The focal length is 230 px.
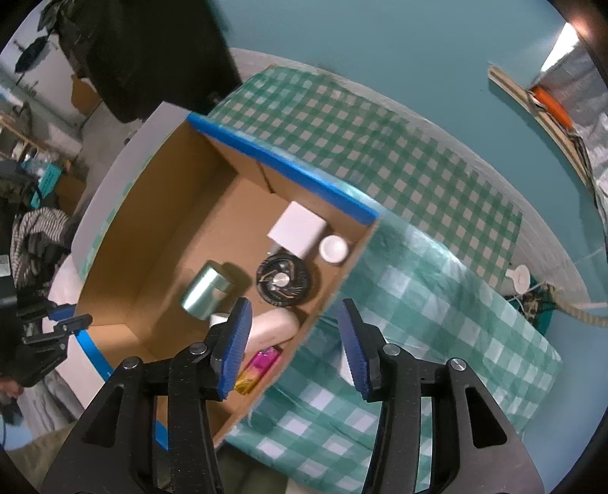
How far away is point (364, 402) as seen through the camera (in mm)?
234

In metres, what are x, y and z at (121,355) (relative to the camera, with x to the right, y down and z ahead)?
(-0.228, 0.145, 0.222)

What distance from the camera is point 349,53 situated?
53.9 centimetres

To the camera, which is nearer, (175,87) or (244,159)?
(244,159)

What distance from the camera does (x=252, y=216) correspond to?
29.4 cm

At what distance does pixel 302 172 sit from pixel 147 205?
187mm

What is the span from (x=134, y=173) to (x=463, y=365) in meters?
0.48

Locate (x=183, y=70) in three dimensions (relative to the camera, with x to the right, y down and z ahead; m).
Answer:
(-0.467, -0.741, 0.698)

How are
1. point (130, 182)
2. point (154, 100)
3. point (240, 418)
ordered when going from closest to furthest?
1. point (240, 418)
2. point (130, 182)
3. point (154, 100)

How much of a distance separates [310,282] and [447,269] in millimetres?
178

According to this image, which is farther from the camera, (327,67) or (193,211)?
(327,67)

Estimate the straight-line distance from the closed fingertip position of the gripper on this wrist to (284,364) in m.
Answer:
0.06

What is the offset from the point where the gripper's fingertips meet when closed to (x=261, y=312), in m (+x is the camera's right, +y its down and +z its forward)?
(-0.040, 0.043, 0.141)

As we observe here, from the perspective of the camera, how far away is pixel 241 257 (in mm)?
285

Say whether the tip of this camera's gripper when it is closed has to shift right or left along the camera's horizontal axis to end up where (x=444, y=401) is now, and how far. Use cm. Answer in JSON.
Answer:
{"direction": "right", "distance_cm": 5.0}

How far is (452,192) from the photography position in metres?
0.60

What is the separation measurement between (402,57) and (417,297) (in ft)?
2.08

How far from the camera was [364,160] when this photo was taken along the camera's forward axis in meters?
0.63

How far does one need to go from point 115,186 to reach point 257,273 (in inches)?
13.70

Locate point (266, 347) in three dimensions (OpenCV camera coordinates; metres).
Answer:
(-0.031, 0.114, 0.245)

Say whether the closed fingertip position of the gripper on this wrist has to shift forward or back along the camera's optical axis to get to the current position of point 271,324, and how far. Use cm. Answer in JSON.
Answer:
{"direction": "forward", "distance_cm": 10.8}

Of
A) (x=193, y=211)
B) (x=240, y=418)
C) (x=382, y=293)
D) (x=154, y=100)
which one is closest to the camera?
(x=240, y=418)

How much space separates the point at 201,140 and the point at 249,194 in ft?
0.31

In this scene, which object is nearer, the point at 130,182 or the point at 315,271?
the point at 315,271

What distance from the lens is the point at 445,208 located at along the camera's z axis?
59.6 centimetres

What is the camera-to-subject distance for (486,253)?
0.55 meters

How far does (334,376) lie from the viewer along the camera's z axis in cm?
24.6
